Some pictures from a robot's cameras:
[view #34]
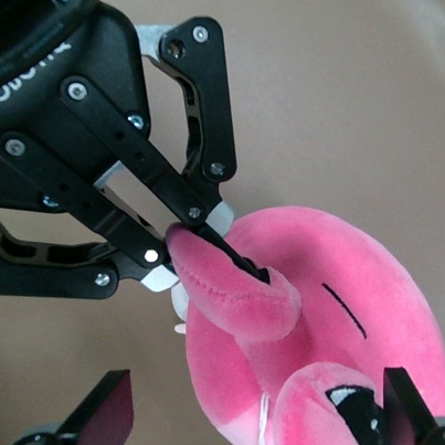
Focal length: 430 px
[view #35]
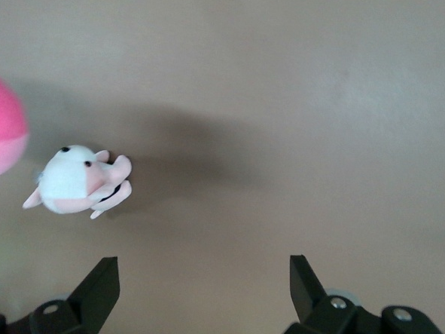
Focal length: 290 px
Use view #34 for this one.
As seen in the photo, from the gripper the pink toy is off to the right.
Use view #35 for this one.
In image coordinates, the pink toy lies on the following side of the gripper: left.
